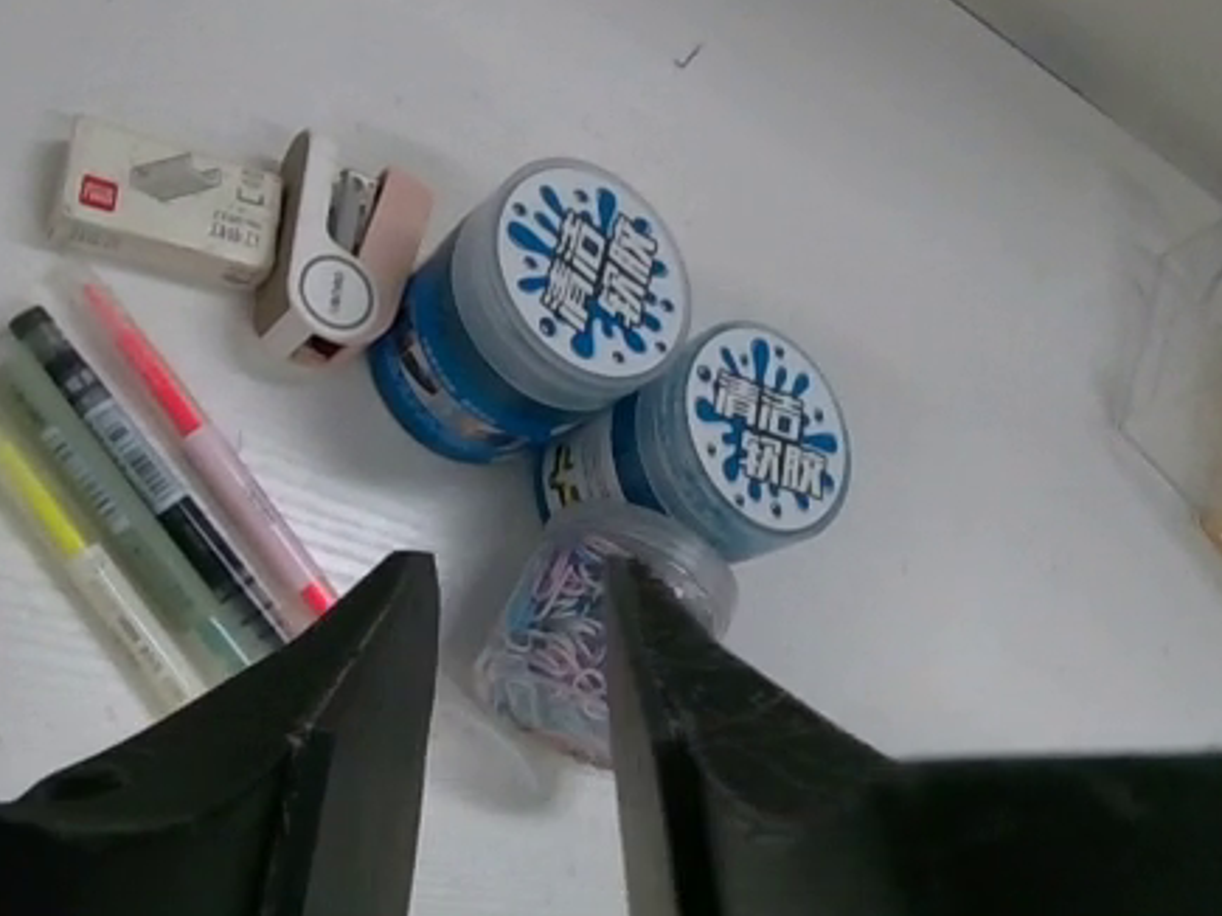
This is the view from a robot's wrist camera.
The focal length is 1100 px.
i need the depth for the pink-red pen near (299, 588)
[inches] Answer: ~11.0 in
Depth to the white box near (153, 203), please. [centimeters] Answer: ~27.6 cm
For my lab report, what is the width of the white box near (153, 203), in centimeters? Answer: ~3.3 cm
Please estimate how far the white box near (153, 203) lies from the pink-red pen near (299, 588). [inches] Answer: ~4.1 in
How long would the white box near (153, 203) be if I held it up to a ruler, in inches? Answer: ~2.1 in
